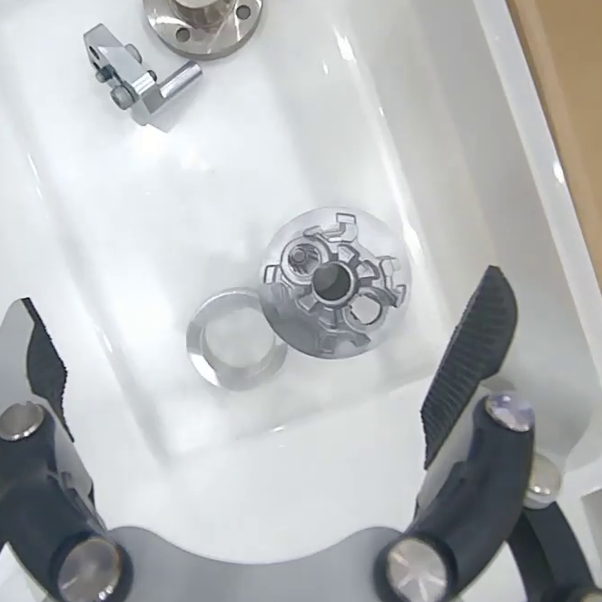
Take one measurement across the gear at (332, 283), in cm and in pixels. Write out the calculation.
Physical span ≈ 5.7 cm
Endpoints: (263, 273), (407, 295)
Span in the image = √((407 − 263)² + (295 − 273)²) = 146 px
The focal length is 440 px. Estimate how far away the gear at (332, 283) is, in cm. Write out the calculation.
Depth = focal length × physical span / span in the image = 440 × 5.7 / 146 = 17.2 cm
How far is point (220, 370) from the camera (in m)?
0.218
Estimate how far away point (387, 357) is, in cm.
22.2
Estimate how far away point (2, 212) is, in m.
0.209
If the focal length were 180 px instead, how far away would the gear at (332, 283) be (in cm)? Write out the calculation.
Depth = focal length × physical span / span in the image = 180 × 5.7 / 146 = 7.0 cm
